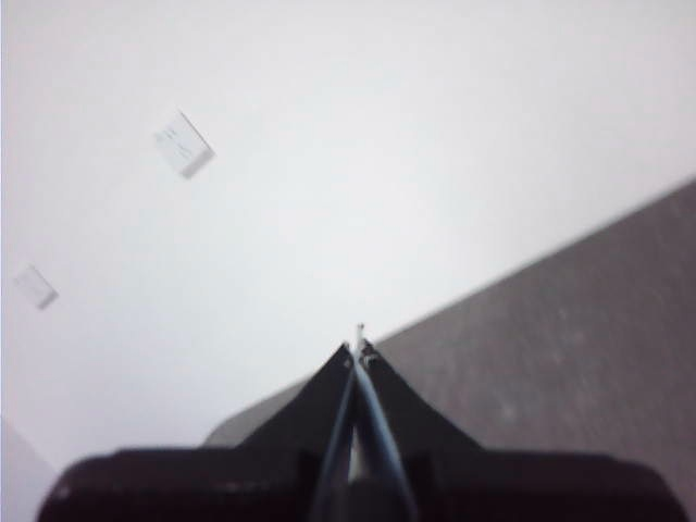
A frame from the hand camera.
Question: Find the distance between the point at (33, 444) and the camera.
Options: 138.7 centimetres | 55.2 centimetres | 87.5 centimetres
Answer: 138.7 centimetres

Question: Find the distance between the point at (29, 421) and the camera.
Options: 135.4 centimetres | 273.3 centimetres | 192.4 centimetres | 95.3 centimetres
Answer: 135.4 centimetres

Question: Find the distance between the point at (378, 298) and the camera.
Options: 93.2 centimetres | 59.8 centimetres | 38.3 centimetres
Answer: 93.2 centimetres

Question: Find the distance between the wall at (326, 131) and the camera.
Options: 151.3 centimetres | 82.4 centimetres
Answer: 82.4 centimetres

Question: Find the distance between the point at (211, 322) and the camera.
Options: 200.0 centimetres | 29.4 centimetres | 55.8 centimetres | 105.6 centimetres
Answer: 105.6 centimetres

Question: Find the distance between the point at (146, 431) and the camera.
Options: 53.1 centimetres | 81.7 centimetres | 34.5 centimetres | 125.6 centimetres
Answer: 125.6 centimetres

